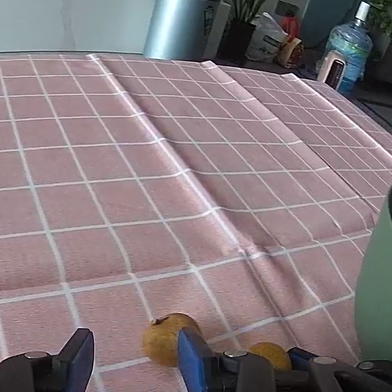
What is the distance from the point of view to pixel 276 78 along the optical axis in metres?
0.631

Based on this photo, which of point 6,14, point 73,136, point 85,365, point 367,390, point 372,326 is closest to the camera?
point 367,390

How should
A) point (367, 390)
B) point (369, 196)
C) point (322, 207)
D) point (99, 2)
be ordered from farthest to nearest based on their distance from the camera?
point (99, 2) > point (369, 196) > point (322, 207) > point (367, 390)

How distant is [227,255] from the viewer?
0.264 m

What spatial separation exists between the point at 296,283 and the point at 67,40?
5.187ft

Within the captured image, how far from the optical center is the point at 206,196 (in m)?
0.303

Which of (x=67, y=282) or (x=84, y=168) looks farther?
(x=84, y=168)

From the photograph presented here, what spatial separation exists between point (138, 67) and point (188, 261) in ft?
1.041

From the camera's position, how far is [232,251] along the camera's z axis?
0.876ft

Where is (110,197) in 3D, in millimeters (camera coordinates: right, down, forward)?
(-58, 1, 276)

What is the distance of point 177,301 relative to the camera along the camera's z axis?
22.2 cm

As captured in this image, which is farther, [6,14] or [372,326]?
[6,14]

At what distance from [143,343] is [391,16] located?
9.643ft

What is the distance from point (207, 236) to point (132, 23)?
159.5cm

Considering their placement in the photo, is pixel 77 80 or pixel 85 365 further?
pixel 77 80

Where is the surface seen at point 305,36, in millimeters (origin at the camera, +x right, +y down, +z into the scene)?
(748, -1065, 2518)

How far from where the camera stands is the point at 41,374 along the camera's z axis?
93mm

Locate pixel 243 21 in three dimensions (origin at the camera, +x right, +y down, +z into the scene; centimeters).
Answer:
(26.8, -90.8, 199.7)

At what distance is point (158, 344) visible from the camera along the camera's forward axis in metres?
0.180

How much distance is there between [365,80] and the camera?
2.659 m

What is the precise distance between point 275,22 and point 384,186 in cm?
201.3

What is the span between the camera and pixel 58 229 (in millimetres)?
236

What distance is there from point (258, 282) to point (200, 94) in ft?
0.927
